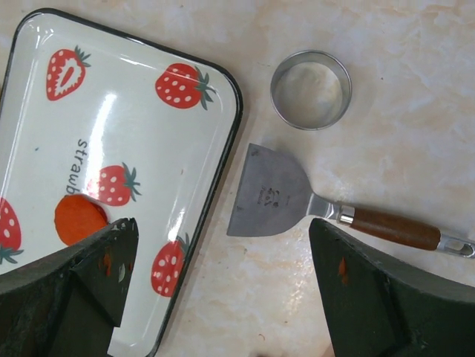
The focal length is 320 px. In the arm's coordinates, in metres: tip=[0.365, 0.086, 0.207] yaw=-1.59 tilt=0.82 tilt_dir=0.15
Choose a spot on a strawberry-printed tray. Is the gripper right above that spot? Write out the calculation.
Strawberry-printed tray: pixel (121, 111)
Spot straight below the gripper: (253, 192)
Offset right in the picture: about -0.148 m
Offset up in the picture: about 0.082 m
Picture right, in the arm's axes = (cos(yaw), sin(yaw)) = (cos(-1.59), sin(-1.59)) = (-0.019, -1.000)
Picture up, in the arm's axes = (-sin(yaw), cos(yaw)) = (1.000, -0.019)
Move = offset right * picture right + offset up * picture up = -0.148 * (-0.019, -1.000) + 0.082 * (1.000, -0.019) = (0.085, 0.146) m
New position = tip + move = (0.365, 0.086) + (0.085, 0.146) = (0.450, 0.232) m
Length of the move = sqrt(0.085^2 + 0.146^2) = 0.169 m
Lined up (within 0.02 m)? 0.169 >= 0.02, so no
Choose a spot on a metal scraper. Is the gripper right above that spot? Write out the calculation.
Metal scraper: pixel (276, 197)
Spot straight below the gripper: (253, 192)
Offset right in the picture: about 0.022 m
Offset up in the picture: about -0.006 m
Picture right, in the arm's axes = (cos(yaw), sin(yaw)) = (cos(-1.59), sin(-1.59)) = (-0.019, -1.000)
Picture up, in the arm's axes = (-sin(yaw), cos(yaw)) = (1.000, -0.019)
Move = offset right * picture right + offset up * picture up = 0.022 * (-0.019, -1.000) + (-0.006) * (1.000, -0.019) = (-0.006, -0.022) m
New position = tip + move = (0.365, 0.086) + (-0.006, -0.022) = (0.359, 0.064) m
Length of the move = sqrt((-0.006)^2 + (-0.022)^2) = 0.023 m
Lined up (within 0.02 m)? 0.023 >= 0.02, so no
